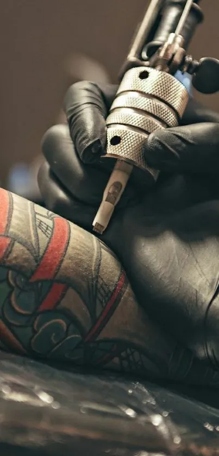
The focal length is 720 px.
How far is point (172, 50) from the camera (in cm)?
36.0
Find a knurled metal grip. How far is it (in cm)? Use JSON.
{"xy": [142, 112], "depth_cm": 34.7}
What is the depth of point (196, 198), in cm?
36.9
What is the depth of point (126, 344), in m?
0.335
